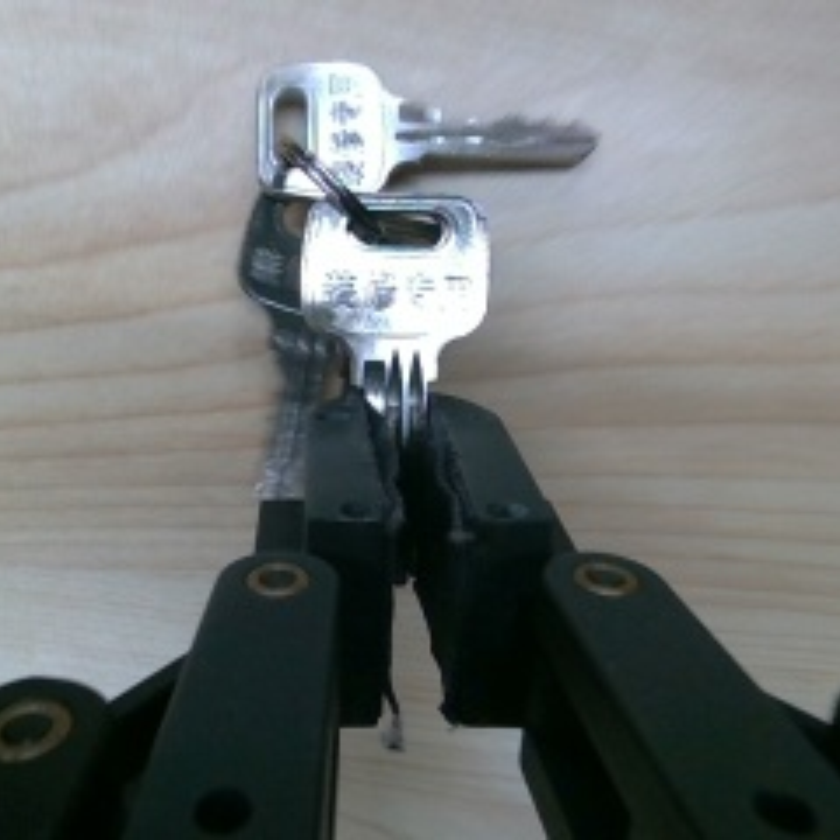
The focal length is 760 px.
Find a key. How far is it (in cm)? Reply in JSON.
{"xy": [376, 131], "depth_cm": 9.2}
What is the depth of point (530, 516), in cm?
7.5
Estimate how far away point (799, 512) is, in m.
0.123
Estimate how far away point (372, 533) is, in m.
0.075
